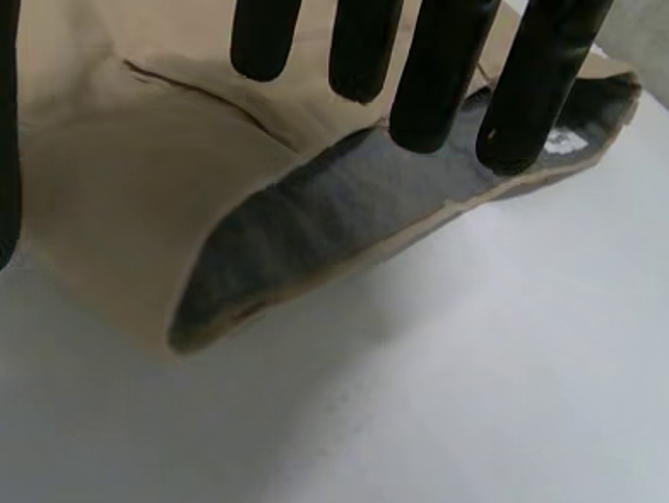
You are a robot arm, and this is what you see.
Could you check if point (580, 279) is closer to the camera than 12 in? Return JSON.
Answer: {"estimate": false}
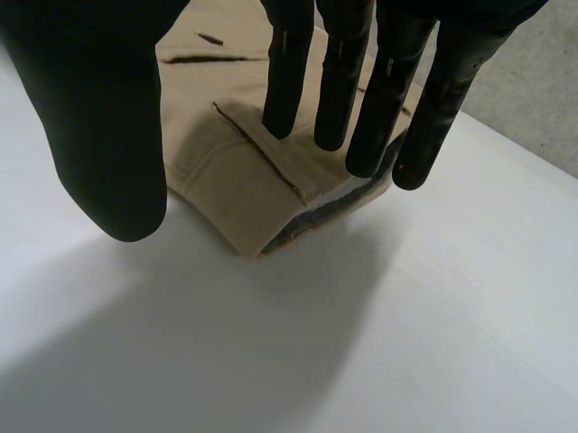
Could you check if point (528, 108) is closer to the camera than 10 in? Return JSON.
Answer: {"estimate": false}
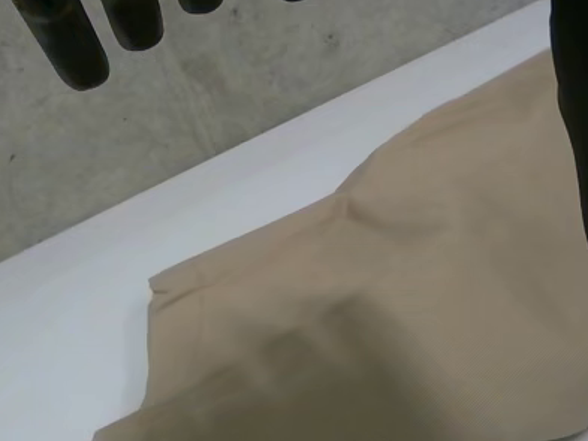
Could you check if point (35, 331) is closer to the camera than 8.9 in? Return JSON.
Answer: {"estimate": false}
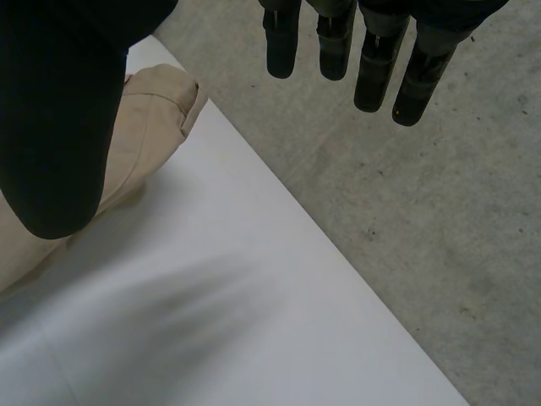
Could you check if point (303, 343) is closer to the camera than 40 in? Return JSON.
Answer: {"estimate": true}
